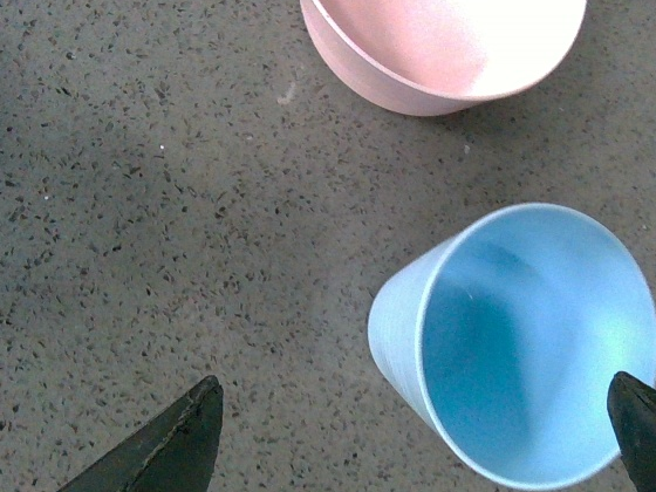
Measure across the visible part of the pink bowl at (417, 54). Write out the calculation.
True size ≈ 9.2 cm
Edge pixels: (321, 55), (564, 55)
Size in the image = 564 - 321 = 243 px
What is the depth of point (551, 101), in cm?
22.7
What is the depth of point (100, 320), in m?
0.16
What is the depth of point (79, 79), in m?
0.17
